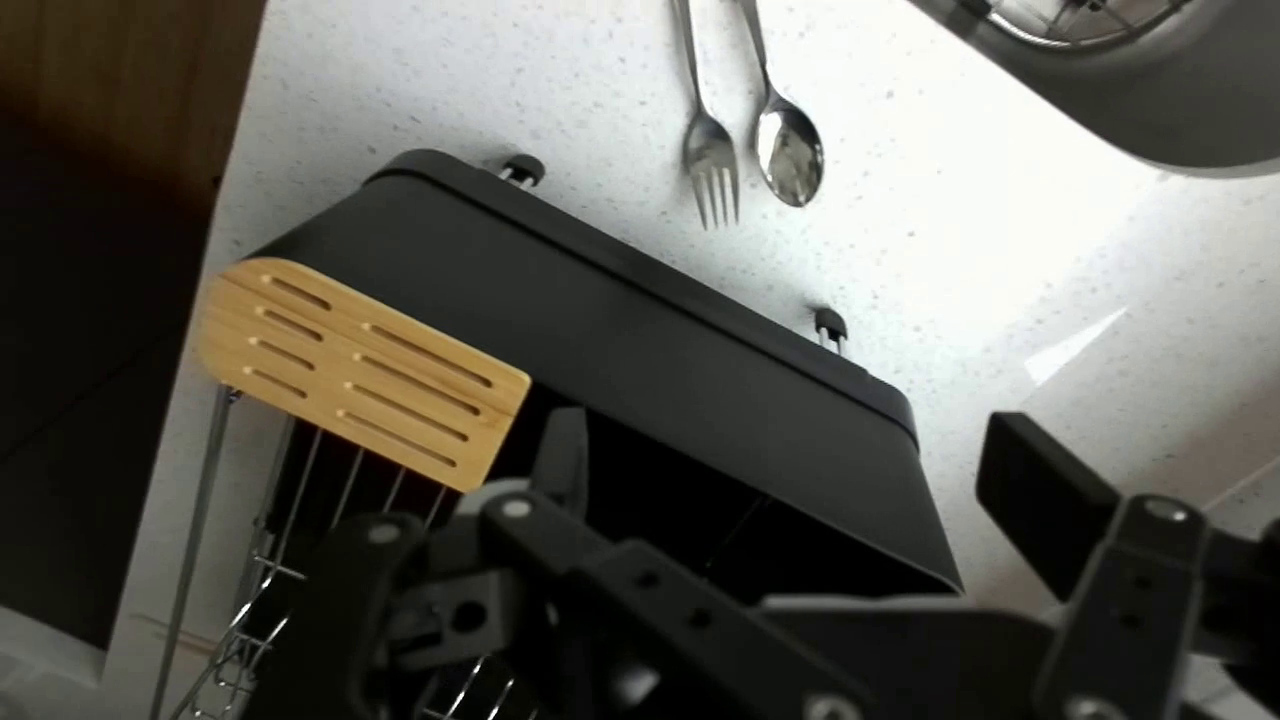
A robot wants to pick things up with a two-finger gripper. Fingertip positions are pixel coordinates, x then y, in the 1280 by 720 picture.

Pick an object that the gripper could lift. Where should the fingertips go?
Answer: [[740, 170], [843, 142]]

